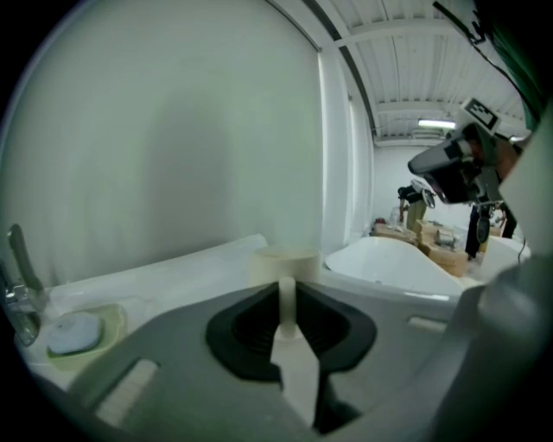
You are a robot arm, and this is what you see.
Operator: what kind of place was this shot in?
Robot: It's an indoor space with white walls, a ribbed white ceiling and bath fixtures.
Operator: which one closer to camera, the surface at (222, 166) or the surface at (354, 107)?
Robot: the surface at (222, 166)
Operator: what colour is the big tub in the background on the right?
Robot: The tub is white.
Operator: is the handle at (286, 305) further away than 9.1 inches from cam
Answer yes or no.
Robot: no
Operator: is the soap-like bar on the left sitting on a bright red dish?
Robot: No, the dish under it is a pale green.
